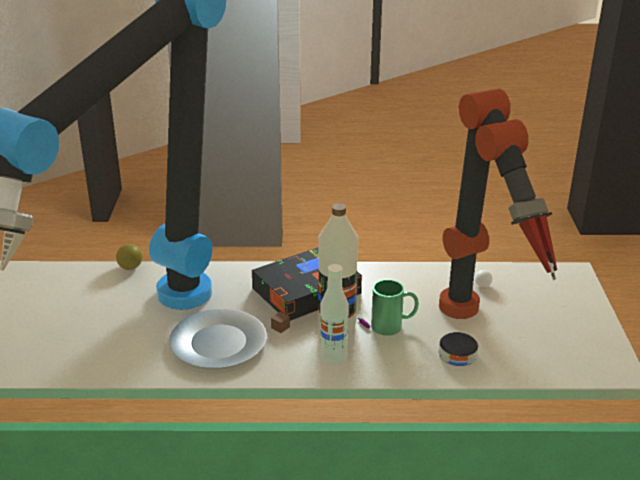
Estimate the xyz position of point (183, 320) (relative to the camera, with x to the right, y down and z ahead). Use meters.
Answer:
(-0.316, 0.186, 2.018)

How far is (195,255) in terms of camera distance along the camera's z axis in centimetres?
203.1

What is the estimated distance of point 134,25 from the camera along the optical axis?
5.714 feet

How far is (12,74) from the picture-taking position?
3.769 m

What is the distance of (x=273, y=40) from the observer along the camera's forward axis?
3127mm

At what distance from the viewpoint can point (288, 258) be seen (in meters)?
2.176

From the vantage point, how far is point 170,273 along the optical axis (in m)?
2.068

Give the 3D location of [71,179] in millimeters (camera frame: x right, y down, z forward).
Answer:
(-1165, -284, 4088)

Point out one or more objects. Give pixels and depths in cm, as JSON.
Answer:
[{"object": "bottle", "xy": [334, 319], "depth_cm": 184.8}, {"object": "can", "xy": [458, 349], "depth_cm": 189.9}]

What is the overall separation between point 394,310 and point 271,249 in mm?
1638

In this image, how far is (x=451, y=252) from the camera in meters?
1.986

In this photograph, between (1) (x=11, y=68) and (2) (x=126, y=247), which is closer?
(2) (x=126, y=247)

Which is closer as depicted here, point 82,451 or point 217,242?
point 82,451

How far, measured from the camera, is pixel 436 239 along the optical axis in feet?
11.914

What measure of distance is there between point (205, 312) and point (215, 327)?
5.2 cm

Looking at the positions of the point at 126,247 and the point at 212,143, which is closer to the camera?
the point at 126,247

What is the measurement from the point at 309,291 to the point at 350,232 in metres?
0.230

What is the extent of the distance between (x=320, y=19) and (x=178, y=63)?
2984 millimetres
